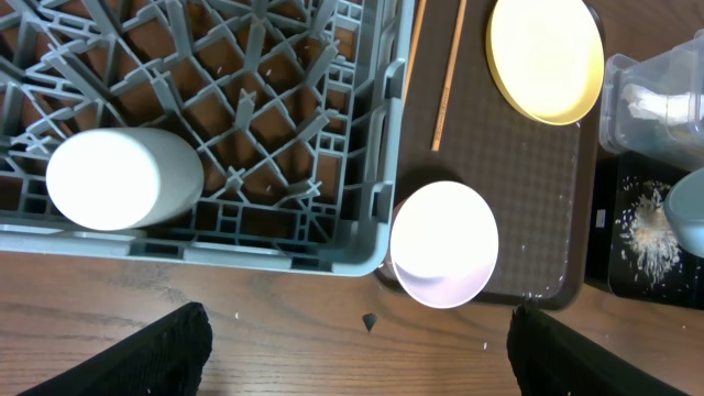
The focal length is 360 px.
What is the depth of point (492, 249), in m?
0.357
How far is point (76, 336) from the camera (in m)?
0.275
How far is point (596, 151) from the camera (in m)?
0.471
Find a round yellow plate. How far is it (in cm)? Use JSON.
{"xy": [543, 40], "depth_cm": 44.9}
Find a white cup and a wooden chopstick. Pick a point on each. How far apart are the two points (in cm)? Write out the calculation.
White cup: pixel (123, 171), depth ≈ 19.8 cm
Wooden chopstick: pixel (441, 117), depth ≈ 39.2 cm
Gap in the image plane ≈ 23.6 cm
Depth gap = 39.2 − 19.8 = 19.4 cm
Total distance = √(gap in the image plane² + depth gap²) = √(23.6² + 19.4²) = 30.6 cm
